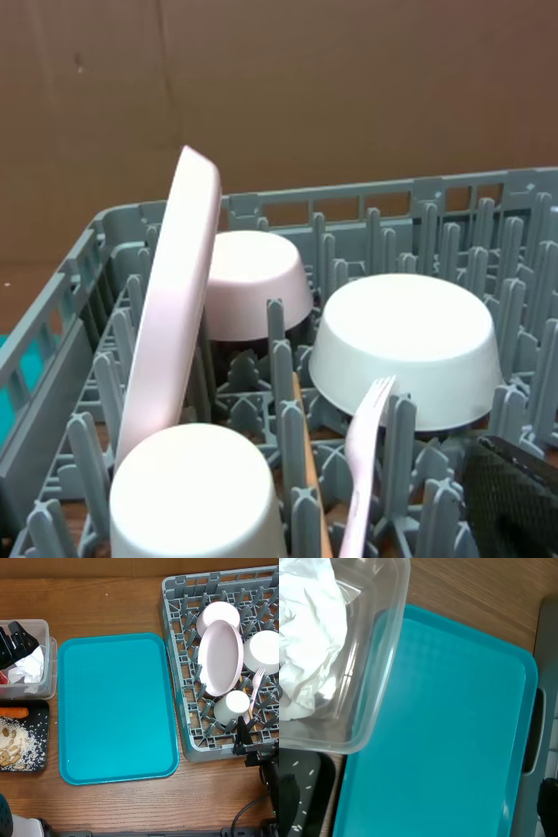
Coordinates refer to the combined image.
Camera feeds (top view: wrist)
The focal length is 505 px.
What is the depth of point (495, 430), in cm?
24.1
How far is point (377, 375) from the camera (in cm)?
27.2
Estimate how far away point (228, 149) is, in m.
0.575
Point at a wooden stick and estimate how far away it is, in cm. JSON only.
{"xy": [312, 471], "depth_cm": 26.7}
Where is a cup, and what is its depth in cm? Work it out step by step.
Pixel: (191, 487)
Edge pixels: (110, 490), (275, 490)
Size in the image = 275 - 110 = 165 px
True size ≈ 5.5 cm
Distance from the camera = focal length * true size / size in the image = 505 * 5.5 / 165 = 16.8 cm
